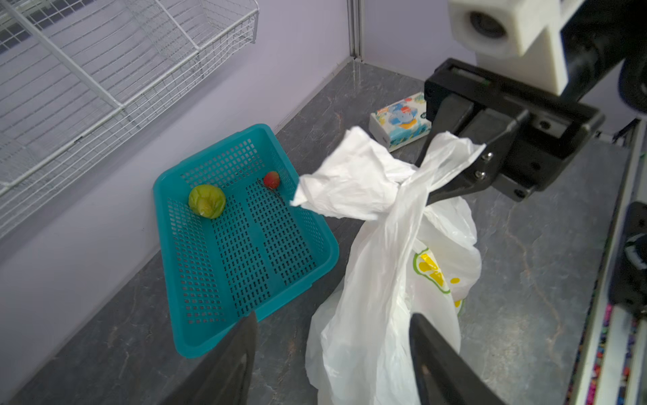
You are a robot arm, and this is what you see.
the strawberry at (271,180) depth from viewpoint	0.521 meters.
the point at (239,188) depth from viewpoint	0.559 meters.
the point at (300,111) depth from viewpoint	0.669 meters.
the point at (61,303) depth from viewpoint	0.434 meters.
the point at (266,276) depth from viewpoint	0.449 meters.
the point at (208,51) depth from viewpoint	0.296 meters.
